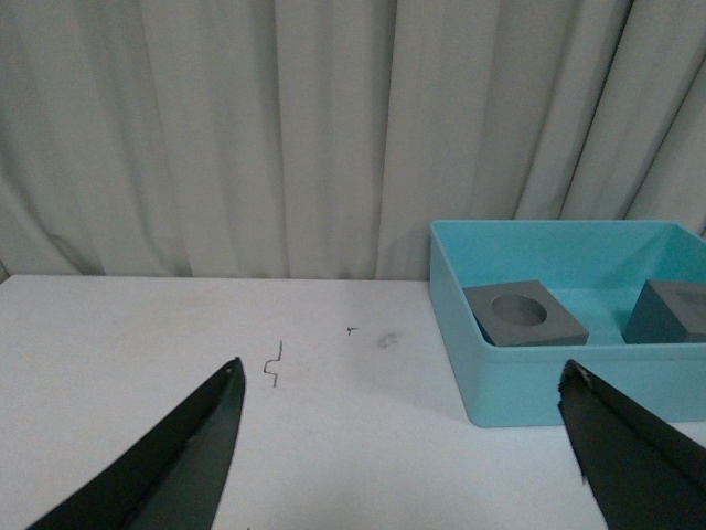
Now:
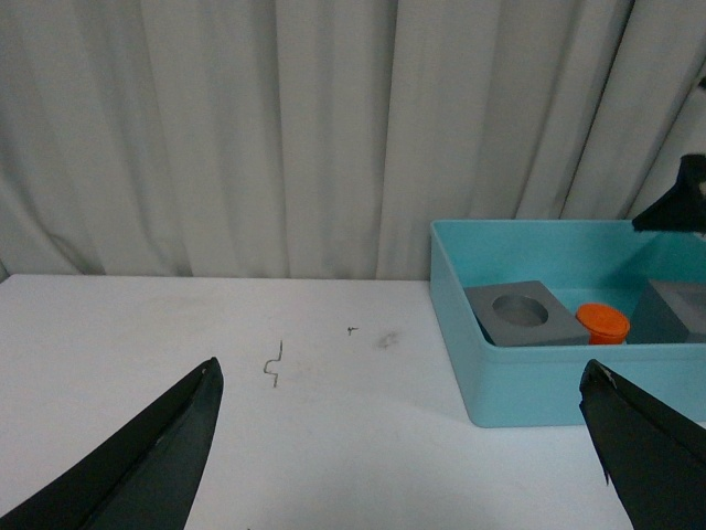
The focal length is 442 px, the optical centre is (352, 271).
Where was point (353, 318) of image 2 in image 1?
[353, 318]
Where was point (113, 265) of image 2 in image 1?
[112, 265]
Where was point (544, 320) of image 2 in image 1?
[543, 320]
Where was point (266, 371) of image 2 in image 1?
[266, 371]
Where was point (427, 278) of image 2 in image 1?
[426, 279]
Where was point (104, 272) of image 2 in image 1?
[103, 272]
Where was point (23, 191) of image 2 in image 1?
[23, 191]
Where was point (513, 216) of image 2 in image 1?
[512, 217]
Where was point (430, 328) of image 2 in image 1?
[430, 328]
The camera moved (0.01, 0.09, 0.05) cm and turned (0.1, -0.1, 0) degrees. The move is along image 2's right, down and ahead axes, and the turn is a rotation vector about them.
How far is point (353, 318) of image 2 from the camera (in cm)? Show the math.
Match in image 1: (353, 318)
Lens distortion: small
With the camera's turn undone = (353, 318) rotated by (-0.1, 0.1, 0) degrees = (354, 319)
Disparity in x = 354 − 353 = 1 px, too small to triangulate
Depth ≈ 53.2 cm
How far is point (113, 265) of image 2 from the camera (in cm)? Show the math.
Match in image 1: (112, 265)
Lens distortion: small
With the camera's turn undone = (112, 265) rotated by (-0.1, 0.1, 0) degrees = (113, 266)
Disparity in y = 266 − 265 = 1 px, too small to triangulate
Depth ≈ 59.1 cm
